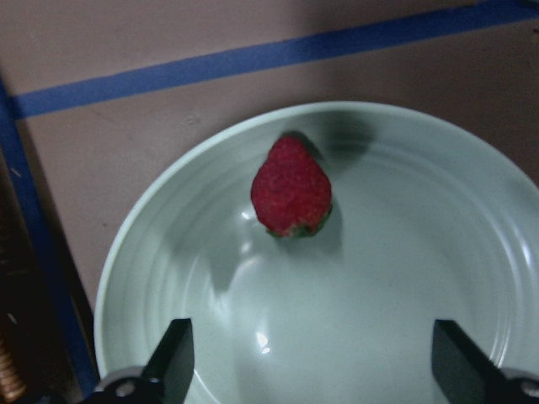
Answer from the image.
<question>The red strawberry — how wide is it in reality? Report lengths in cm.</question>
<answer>3.0 cm.</answer>
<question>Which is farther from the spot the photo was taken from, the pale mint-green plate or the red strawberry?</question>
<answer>The pale mint-green plate.</answer>
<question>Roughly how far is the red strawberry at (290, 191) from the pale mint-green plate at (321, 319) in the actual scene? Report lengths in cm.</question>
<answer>7.2 cm.</answer>
